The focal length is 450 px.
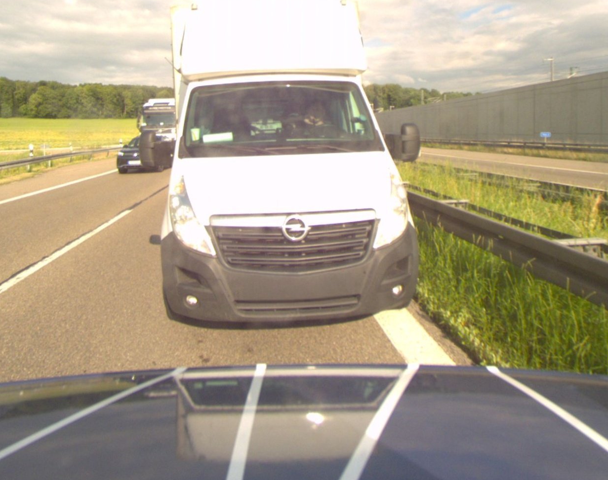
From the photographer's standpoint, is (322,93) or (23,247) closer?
(322,93)

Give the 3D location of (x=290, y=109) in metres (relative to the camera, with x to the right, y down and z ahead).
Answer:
(-0.17, -1.49, 5.03)

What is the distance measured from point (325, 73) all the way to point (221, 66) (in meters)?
1.01

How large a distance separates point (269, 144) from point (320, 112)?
42.2 inches

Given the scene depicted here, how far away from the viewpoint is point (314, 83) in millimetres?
4144

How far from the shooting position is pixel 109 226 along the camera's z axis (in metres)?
8.27

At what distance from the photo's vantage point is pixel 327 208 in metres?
3.26

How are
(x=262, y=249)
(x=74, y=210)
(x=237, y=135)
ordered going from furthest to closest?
(x=74, y=210)
(x=237, y=135)
(x=262, y=249)

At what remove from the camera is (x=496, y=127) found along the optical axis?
46.5 meters

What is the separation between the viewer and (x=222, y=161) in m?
3.42

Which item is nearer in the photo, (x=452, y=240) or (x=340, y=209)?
(x=340, y=209)

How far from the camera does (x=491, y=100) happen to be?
46639 millimetres

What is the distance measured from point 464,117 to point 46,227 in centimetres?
5238

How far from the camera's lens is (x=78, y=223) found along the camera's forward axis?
867 cm

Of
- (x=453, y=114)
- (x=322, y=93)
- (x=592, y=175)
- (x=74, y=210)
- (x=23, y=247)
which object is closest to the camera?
(x=322, y=93)

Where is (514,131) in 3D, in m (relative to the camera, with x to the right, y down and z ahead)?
(19.74, -10.37, 43.54)

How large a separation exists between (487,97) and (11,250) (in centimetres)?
4946

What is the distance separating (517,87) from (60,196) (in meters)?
42.0

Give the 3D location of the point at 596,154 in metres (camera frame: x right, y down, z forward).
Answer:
(15.87, -4.82, 25.83)

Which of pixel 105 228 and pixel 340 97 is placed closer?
pixel 340 97

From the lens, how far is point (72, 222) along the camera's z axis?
879 cm

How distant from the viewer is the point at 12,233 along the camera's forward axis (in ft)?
26.1

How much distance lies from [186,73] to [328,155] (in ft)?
5.32
